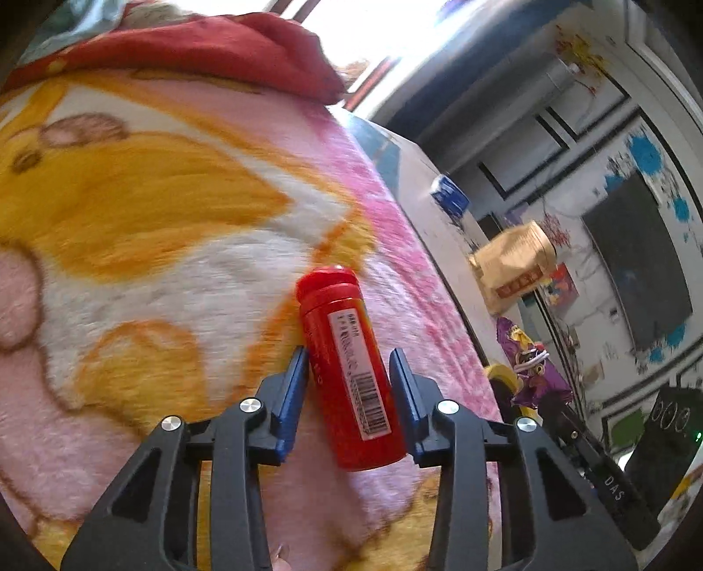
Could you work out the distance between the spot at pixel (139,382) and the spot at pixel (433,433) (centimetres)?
10.7 centimeters
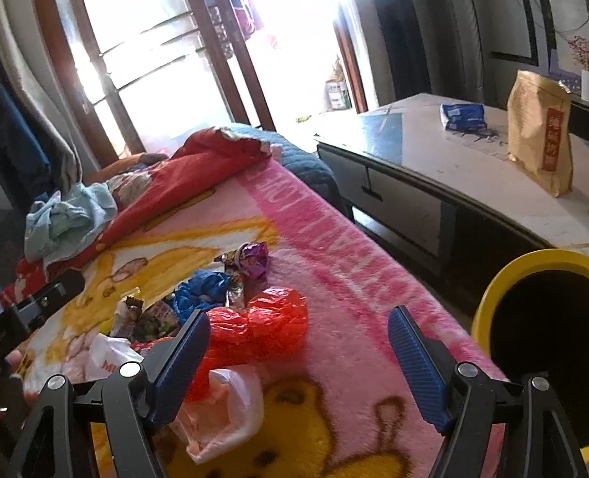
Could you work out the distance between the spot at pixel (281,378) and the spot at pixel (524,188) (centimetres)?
63.0 centimeters
